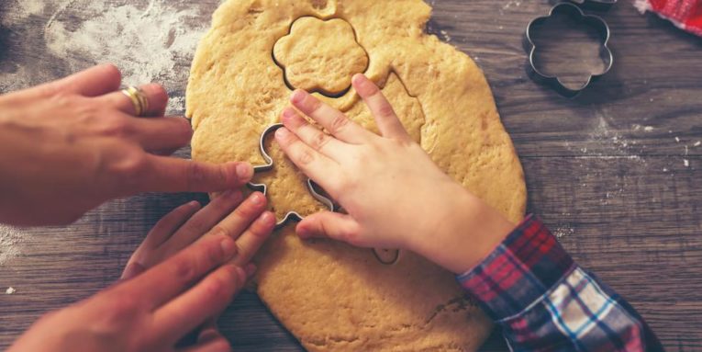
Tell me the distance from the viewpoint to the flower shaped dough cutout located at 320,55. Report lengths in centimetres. 49.5 cm
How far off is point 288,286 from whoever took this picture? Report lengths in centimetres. 47.4 cm
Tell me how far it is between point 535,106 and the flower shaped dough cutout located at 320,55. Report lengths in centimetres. 15.7 cm
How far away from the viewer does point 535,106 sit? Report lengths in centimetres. 54.1 cm
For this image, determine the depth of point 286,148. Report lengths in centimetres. 47.3 cm
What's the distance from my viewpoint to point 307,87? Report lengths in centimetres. 49.1 cm
